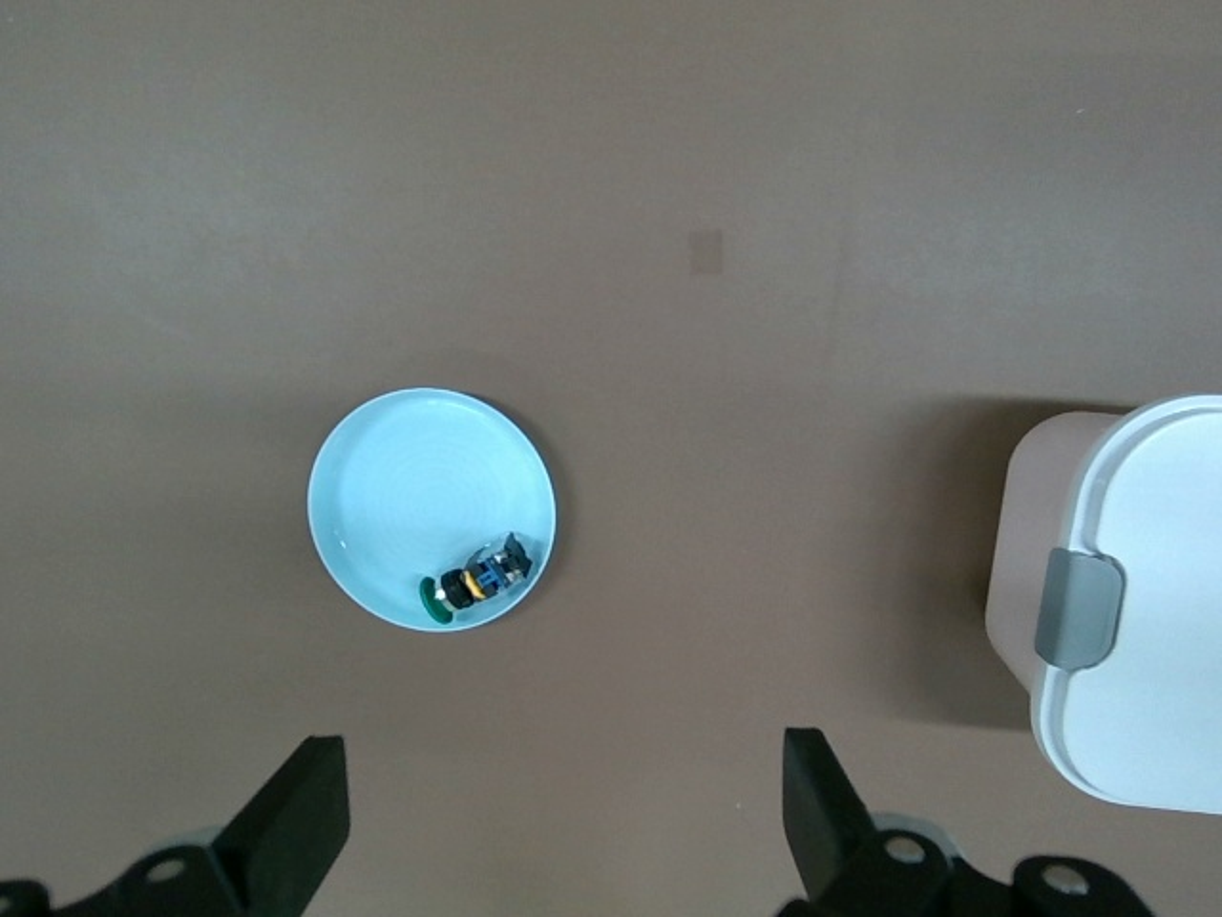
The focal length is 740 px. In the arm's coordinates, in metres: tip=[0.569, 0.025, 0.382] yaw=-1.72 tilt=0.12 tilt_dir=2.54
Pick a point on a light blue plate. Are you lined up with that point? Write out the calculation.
Light blue plate: pixel (426, 472)
Spot straight below the gripper: (631, 446)
Gap right in the image ≈ -0.154 m
Gap up in the image ≈ -0.018 m
Image right, in the arm's axes = (cos(yaw), sin(yaw)) = (cos(-1.72), sin(-1.72)) = (-0.149, -0.989)
Image up, in the arm's axes = (-sin(yaw), cos(yaw)) = (0.989, -0.149)
Move = gap right × image right + gap up × image up = -0.154 × (-0.149, -0.989) + (-0.018) × (0.989, -0.149) = (0.005, 0.155) m
Target = tip + move = (0.569, 0.025) + (0.005, 0.155) = (0.574, 0.180) m
Distance to move = √(0.005² + 0.155²) = 0.155 m
Lined up (within 0.02 m)? 0.155 ≥ 0.02, so no
